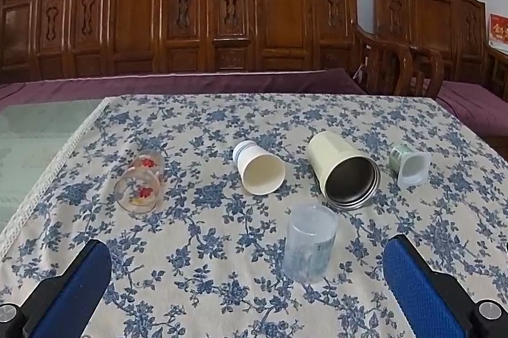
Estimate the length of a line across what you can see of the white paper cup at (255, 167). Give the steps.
Actual span ≈ 6.8 cm
Edge pixels: (244, 187), (267, 150)
Span in pixels = sqrt((267 - 244)^2 + (187 - 150)^2) = 44 px
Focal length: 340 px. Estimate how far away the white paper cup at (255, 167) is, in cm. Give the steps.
Depth = focal length * actual span / span in pixels = 340 * 6.8 / 44 = 52.5 cm
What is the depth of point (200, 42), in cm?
151.3
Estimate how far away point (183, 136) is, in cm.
70.9
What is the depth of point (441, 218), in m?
0.472
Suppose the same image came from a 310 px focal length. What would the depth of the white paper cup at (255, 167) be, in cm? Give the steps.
Depth = focal length * actual span / span in pixels = 310 * 6.8 / 44 = 47.9 cm
